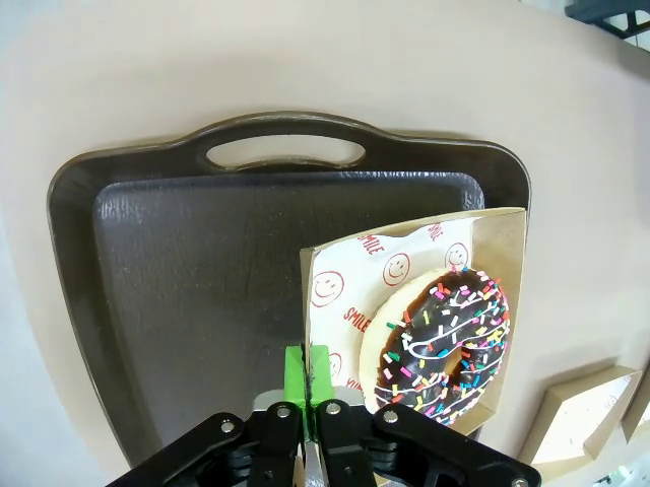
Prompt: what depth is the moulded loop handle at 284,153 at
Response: The estimated depth of the moulded loop handle at 284,153 from the camera is 8.1in.

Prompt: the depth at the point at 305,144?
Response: From where the picture was taken, the point at 305,144 is about 8.0in away.

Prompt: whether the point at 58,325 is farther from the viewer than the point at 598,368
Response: no

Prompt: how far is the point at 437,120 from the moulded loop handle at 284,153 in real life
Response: A straight line from the moulded loop handle at 284,153 to the point at 437,120 would be 3.8in long.

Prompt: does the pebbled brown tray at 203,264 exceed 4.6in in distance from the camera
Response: yes

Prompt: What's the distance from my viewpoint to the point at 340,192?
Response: In this image, the depth of the point at 340,192 is roughly 8.5in.

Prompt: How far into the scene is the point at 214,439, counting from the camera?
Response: The camera is separated from the point at 214,439 by 3.3in.

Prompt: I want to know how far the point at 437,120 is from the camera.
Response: The z-distance from the camera to the point at 437,120 is 8.2in.

